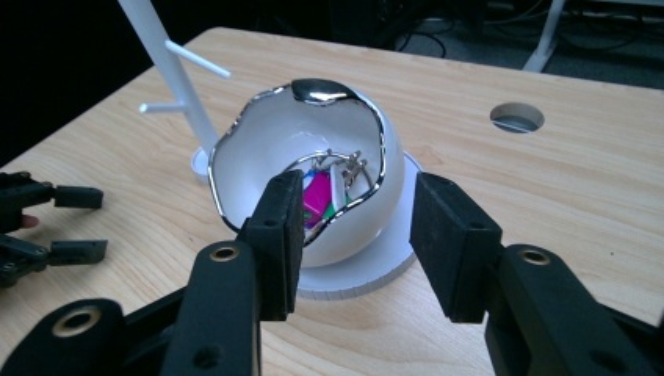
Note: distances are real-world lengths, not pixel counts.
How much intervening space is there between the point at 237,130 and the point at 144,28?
10.2cm

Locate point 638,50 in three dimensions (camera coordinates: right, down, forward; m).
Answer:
(1.284, -0.573, 1.418)

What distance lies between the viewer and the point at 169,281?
0.286 meters

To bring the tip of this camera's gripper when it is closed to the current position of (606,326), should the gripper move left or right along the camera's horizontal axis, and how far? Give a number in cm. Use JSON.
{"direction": "right", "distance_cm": 3.3}

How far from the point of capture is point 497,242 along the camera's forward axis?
0.073 metres

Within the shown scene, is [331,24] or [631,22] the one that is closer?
[331,24]

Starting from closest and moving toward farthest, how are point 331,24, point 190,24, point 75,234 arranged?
point 75,234 → point 190,24 → point 331,24

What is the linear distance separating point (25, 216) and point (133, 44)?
683 millimetres

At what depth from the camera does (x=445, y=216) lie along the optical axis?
8.2 cm

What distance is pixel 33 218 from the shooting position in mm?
332

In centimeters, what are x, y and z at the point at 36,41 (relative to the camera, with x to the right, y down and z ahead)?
(-59.5, -29.5, 68.4)

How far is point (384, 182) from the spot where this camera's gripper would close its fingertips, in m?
0.088

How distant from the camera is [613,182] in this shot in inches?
10.80

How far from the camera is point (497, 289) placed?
0.235ft

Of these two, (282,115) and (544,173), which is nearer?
(282,115)

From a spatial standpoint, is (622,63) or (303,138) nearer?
(303,138)

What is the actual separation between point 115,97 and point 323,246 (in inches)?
18.90

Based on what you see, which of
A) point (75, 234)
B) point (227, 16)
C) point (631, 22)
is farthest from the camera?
point (631, 22)

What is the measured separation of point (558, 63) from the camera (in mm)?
1452

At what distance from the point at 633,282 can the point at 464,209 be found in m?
0.227

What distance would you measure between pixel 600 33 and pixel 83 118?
1.989m

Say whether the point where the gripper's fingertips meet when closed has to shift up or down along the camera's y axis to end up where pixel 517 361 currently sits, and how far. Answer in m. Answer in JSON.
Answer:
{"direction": "down", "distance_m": 0.026}

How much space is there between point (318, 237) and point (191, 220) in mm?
183

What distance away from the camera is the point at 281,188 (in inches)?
3.73

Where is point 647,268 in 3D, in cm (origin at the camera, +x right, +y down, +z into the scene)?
(21.2, 5.4, 22.7)

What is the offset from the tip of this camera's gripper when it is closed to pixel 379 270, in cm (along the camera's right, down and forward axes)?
(2.6, 5.3, 13.2)

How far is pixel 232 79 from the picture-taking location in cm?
49.0
